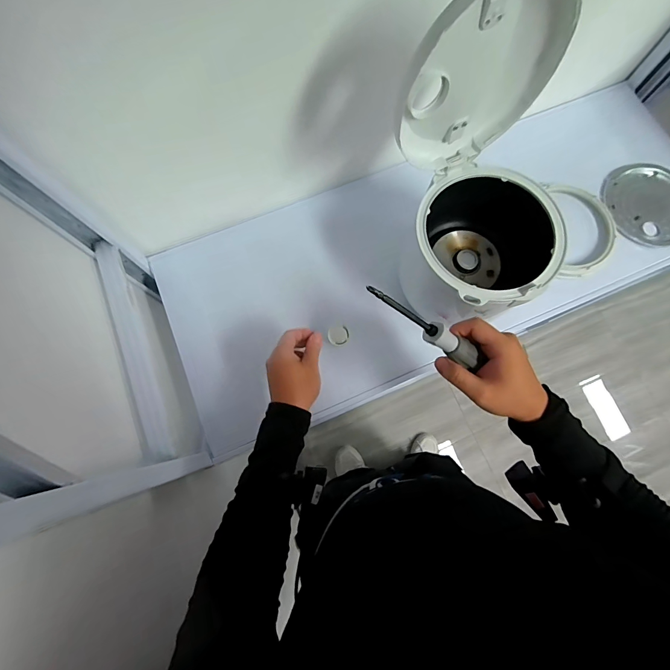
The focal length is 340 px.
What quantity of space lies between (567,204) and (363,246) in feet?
1.409

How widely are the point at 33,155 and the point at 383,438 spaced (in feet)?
4.678

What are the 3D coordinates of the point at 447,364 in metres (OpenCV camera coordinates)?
(0.129, 0.034, 0.392)

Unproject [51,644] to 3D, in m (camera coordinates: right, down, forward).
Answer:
(-0.223, 0.243, 0.272)

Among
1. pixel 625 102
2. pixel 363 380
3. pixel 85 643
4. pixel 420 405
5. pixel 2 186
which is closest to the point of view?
pixel 85 643

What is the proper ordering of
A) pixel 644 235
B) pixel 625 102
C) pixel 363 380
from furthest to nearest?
pixel 625 102
pixel 644 235
pixel 363 380

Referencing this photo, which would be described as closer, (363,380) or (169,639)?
(169,639)

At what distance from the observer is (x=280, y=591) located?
41.3 cm

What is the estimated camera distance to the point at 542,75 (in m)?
0.414

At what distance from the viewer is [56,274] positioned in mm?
476

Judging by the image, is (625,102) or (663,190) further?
(625,102)

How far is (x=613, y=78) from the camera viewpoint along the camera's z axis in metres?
0.777

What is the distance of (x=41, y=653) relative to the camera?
0.264 m

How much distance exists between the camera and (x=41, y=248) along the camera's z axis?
45.8 centimetres

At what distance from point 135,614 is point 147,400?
26.0 centimetres

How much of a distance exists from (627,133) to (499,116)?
1.896ft

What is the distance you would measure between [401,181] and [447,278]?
0.283m

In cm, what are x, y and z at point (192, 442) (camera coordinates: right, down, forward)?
(-28.3, 21.4, 68.5)

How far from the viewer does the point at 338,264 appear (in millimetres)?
635

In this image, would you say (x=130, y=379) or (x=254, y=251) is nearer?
(x=130, y=379)

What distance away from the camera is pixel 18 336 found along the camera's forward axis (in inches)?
15.83

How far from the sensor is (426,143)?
0.471 metres

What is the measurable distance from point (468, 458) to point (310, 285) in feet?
4.159
